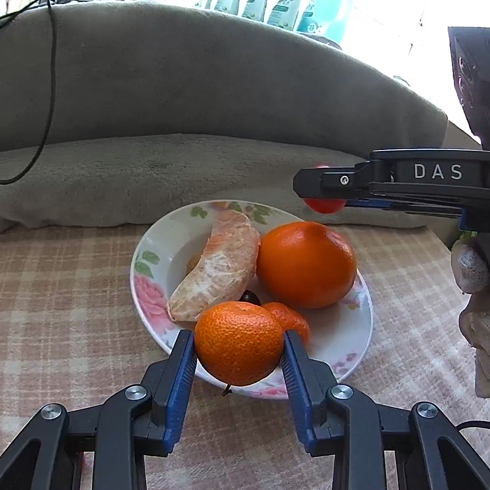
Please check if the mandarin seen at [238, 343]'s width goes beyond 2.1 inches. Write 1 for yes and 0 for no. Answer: 0
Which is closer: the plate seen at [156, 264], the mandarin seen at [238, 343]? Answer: The mandarin
